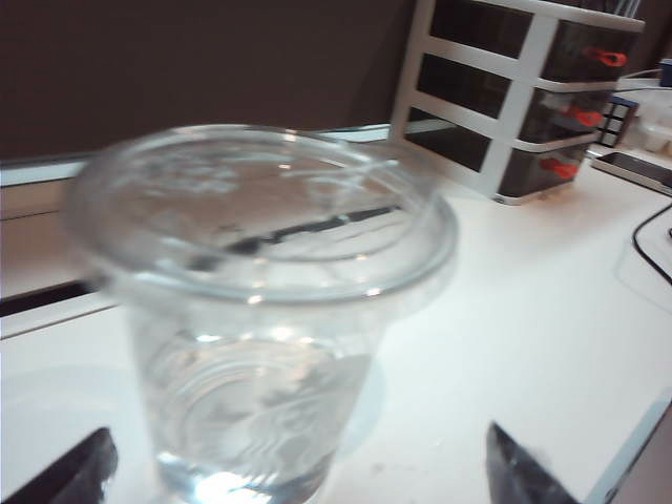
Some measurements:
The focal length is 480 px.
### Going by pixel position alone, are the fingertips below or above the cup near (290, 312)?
below

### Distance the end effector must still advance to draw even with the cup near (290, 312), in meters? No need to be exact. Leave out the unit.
0.13

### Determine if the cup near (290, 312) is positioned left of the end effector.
yes

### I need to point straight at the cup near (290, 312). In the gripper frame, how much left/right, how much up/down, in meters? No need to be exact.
left: 0.02 and down: 0.06

